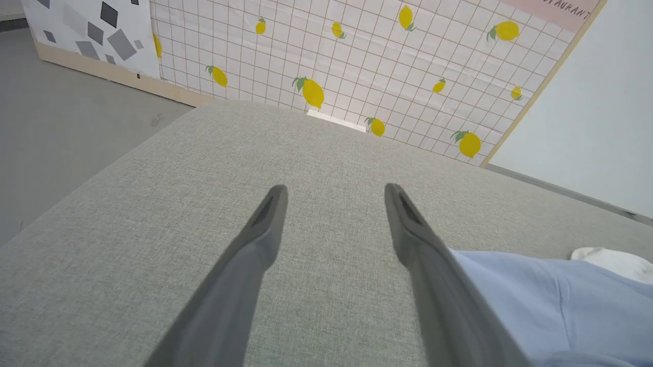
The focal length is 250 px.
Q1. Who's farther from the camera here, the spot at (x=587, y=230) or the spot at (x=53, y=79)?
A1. spot at (x=53, y=79)

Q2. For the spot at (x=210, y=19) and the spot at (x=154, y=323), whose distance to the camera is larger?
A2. spot at (x=210, y=19)

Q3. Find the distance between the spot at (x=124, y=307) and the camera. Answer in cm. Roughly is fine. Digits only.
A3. 14

